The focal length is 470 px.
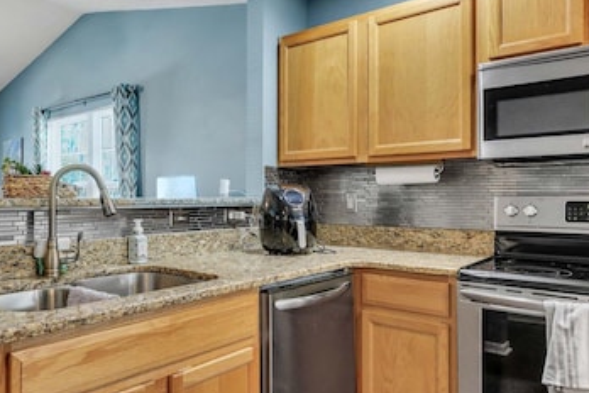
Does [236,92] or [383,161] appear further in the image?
[236,92]

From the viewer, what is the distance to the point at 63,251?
62.2 inches

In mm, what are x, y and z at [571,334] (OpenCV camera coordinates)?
(839, 433, 1683)

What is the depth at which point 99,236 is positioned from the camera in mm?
1767

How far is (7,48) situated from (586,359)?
5.98 meters

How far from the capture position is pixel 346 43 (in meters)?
2.53

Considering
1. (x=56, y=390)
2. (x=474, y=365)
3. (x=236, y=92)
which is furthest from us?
(x=236, y=92)

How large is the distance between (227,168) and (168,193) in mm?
529

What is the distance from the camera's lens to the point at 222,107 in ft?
12.4

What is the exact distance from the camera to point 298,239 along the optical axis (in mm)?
2311

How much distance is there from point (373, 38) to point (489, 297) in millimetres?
1325

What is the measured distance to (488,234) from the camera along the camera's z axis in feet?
7.96

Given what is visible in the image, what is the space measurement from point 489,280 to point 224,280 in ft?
3.20

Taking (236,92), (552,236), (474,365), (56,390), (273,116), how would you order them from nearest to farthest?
(56,390)
(474,365)
(552,236)
(273,116)
(236,92)

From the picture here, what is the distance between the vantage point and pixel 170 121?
4107mm

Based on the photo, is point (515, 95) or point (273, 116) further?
point (273, 116)

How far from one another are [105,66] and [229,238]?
3.22 m

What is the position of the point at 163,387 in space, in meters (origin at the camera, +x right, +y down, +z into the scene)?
(-0.37, 0.53, 1.27)

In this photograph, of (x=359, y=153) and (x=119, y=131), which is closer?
(x=359, y=153)

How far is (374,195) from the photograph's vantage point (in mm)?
2777

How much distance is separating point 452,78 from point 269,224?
104cm

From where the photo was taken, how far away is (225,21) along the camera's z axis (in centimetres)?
378

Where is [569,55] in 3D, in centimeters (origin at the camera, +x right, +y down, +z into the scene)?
(101, -54, 204)
